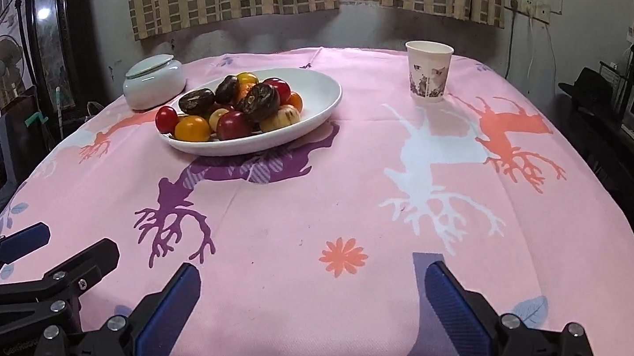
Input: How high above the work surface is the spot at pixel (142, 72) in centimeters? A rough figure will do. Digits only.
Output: 7
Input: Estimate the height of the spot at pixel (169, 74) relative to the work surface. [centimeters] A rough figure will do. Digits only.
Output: 5
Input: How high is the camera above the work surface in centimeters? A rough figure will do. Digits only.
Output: 16
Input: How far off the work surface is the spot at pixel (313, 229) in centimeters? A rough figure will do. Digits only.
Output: 0
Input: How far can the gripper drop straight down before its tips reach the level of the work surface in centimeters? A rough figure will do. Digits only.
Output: 5
